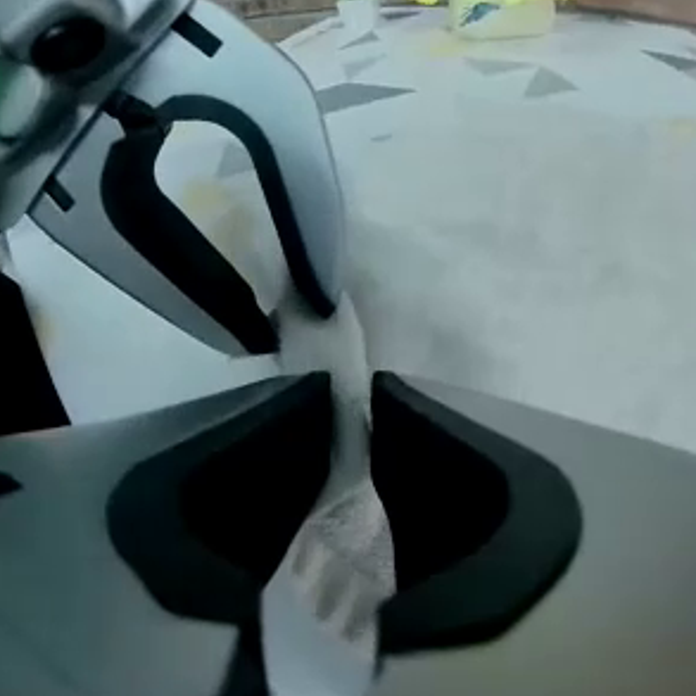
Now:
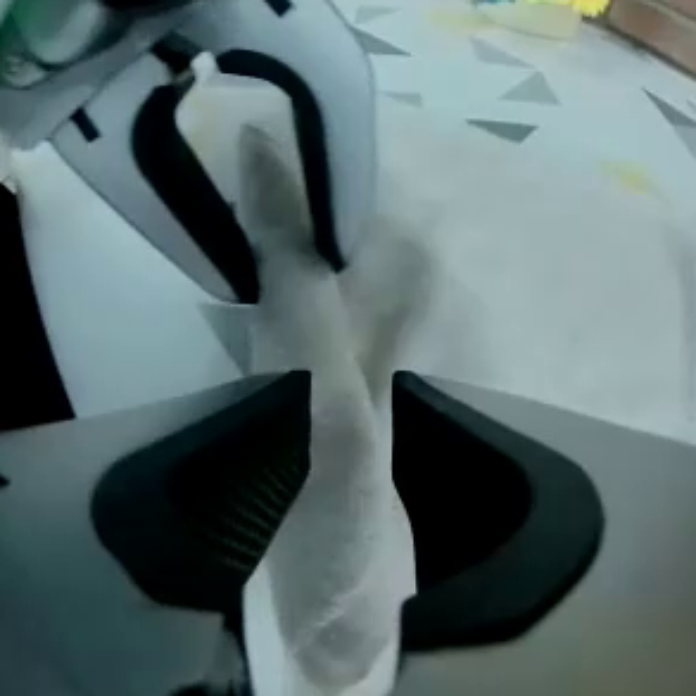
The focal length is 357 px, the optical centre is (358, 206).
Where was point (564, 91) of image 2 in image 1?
[574, 75]
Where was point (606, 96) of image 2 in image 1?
[613, 67]
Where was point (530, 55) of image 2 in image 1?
[526, 55]
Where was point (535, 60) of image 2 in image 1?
[533, 58]
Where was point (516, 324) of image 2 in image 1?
[660, 309]
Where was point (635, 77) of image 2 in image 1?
[627, 42]
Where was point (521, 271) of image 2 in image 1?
[636, 254]
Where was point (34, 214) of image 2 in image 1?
[65, 358]
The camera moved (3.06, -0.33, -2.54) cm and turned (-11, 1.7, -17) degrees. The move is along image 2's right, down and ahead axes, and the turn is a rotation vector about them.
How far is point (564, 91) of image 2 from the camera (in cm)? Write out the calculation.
Same point in image 1: (574, 75)
Lens distortion: too large to triangulate
Depth by eye ~ 28.4 cm
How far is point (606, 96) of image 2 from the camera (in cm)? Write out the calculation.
Same point in image 1: (613, 67)
Lens distortion: too large to triangulate
Depth by eye ~ 28.5 cm
